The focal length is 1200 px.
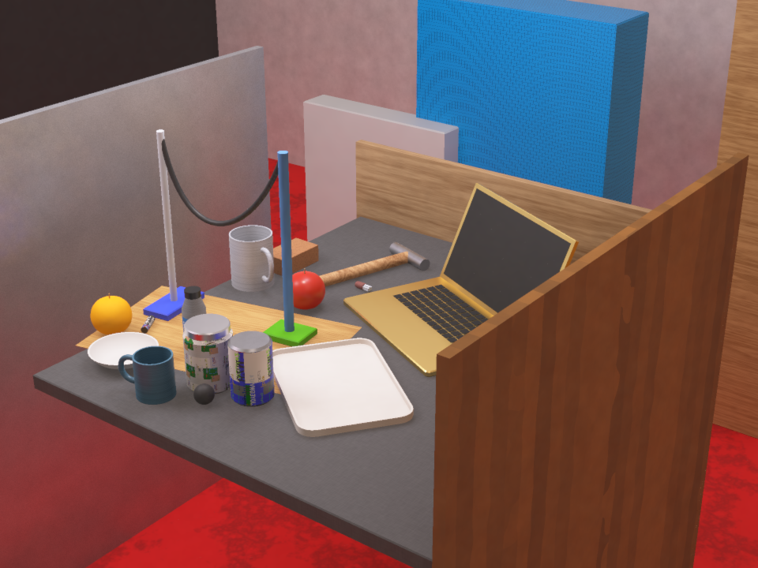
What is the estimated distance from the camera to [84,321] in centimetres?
260.6

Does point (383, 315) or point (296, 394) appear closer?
point (296, 394)

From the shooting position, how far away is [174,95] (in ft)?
8.684

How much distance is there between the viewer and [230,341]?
6.575 feet

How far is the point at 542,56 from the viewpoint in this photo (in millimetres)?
3177

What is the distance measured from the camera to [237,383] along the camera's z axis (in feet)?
6.601

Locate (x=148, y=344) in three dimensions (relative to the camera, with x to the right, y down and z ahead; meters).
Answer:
(-0.422, 0.110, 2.199)

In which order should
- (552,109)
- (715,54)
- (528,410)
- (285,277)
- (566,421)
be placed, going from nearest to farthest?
(528,410)
(566,421)
(285,277)
(552,109)
(715,54)

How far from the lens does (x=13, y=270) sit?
241.5cm

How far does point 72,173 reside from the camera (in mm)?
2472

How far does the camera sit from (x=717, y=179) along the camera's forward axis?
6.867 ft

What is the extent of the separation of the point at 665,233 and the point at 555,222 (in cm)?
52.6

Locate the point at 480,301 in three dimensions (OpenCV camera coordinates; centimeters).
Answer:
(19.8, 3.5, 235.0)

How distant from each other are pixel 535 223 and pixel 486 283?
166 mm

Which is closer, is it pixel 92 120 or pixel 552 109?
pixel 92 120

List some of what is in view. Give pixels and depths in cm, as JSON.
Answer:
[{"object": "can", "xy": [251, 368], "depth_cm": 199.2}, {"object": "jar", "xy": [207, 351], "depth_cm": 202.2}]

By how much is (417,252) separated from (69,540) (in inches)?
40.66

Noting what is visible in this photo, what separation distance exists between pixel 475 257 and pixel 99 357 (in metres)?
0.752
